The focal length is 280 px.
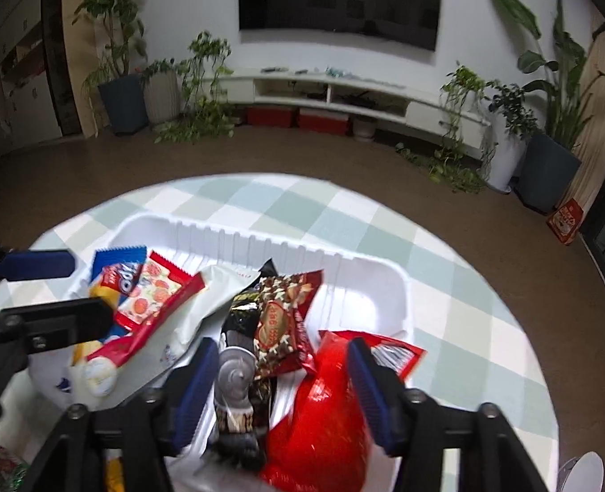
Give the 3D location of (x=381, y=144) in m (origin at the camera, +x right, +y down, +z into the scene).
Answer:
(0.535, -0.684, 1.697)

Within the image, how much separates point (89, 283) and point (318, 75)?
5.782 ft

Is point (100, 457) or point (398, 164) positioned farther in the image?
point (398, 164)

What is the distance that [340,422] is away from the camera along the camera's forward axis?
120 mm

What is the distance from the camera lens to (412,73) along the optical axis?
1471mm

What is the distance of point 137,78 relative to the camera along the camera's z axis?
4.896 feet

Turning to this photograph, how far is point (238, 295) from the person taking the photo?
0.180m

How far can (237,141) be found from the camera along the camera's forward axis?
5.208 feet

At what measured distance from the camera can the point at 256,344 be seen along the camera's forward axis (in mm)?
148

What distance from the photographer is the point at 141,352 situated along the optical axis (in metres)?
0.136

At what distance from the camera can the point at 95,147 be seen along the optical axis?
171.2cm

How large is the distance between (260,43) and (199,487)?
215.2 cm

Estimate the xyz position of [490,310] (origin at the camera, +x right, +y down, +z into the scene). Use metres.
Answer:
(0.191, 0.059, 0.223)

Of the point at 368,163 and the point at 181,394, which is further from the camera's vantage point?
the point at 368,163

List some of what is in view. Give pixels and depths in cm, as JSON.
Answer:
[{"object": "strawberry packet", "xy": [147, 293], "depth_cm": 16.9}, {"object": "white ribbed tray", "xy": [370, 293], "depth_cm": 22.6}, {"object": "large red bag", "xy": [321, 427], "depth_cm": 11.9}]

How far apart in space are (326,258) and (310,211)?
0.336 ft

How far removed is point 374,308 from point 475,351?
10.2cm

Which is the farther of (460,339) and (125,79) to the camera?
(125,79)
